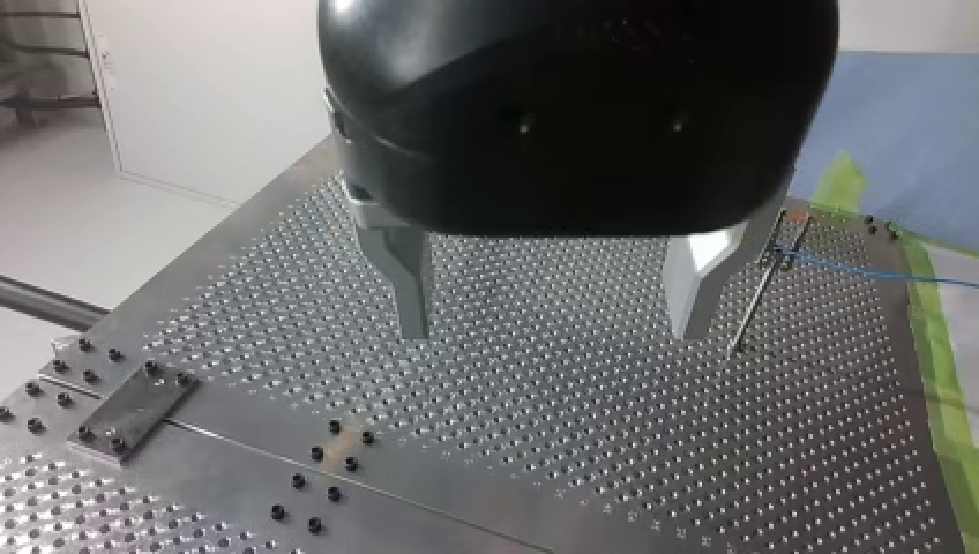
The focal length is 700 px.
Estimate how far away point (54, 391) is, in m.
0.583
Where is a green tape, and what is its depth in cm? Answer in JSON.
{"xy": [841, 188], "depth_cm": 105.2}
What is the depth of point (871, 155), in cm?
124.8
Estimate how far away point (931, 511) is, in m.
0.615
